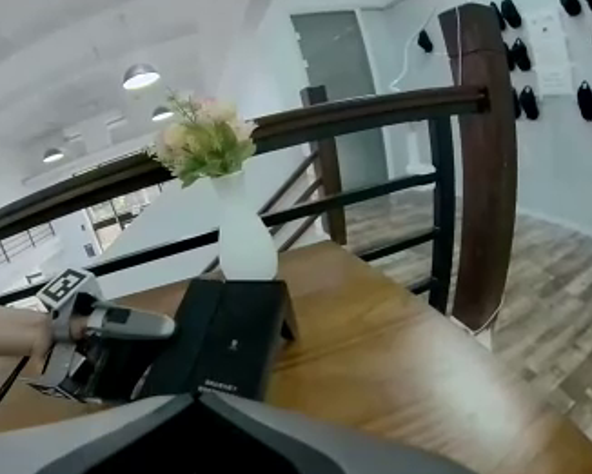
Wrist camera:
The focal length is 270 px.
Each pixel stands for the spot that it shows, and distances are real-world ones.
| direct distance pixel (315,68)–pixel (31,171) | 5.92 m |
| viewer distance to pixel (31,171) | 4.07 m |
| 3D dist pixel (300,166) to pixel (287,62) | 1.73 m |
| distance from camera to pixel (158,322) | 0.25 m |
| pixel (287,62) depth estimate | 3.10 m |
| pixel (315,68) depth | 3.25 m |
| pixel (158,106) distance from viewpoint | 4.91 m |
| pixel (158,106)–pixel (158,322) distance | 6.01 m |
